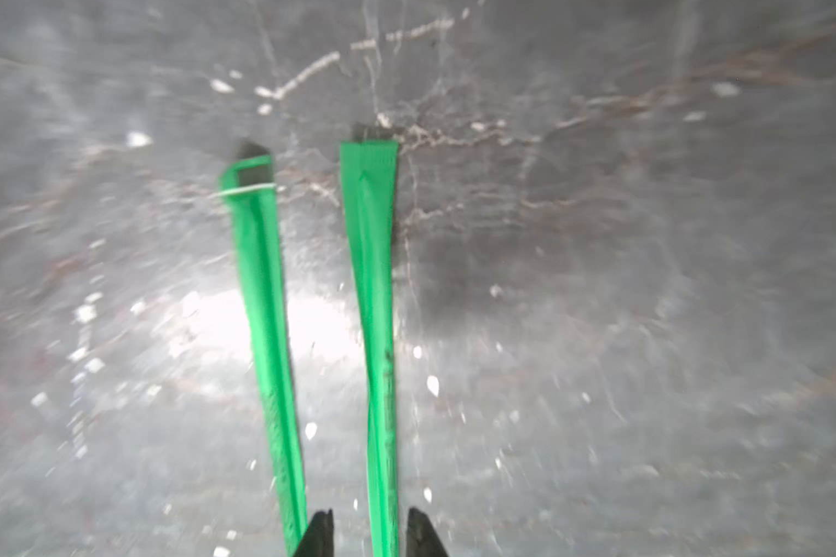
The gripper, to aim squarely at the loose straws @ (377, 359), must move in the image up.
